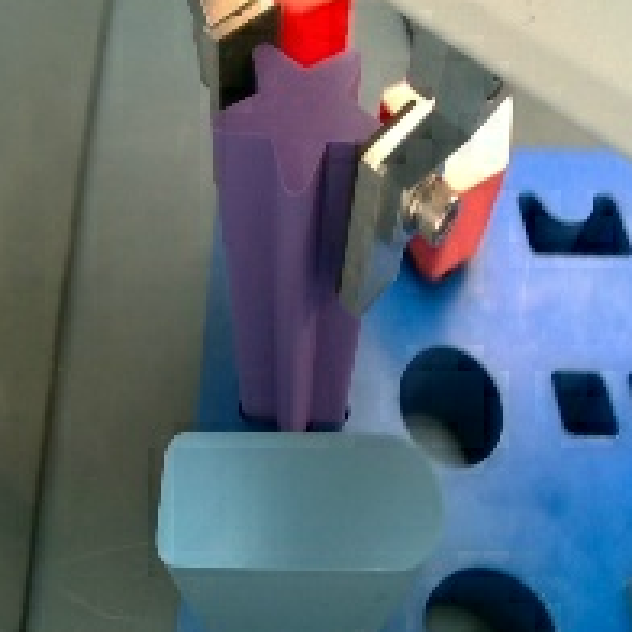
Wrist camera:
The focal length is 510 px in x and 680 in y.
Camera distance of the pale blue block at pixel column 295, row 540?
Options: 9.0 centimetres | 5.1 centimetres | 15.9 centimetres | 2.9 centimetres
9.0 centimetres

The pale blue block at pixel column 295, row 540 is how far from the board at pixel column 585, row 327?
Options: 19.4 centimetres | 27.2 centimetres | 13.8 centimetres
19.4 centimetres

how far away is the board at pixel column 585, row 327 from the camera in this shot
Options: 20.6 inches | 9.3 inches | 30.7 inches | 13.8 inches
9.3 inches

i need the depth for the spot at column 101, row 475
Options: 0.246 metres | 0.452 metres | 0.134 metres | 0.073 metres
0.246 metres

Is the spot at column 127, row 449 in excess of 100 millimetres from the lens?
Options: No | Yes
Yes

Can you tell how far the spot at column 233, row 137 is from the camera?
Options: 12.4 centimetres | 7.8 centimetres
12.4 centimetres

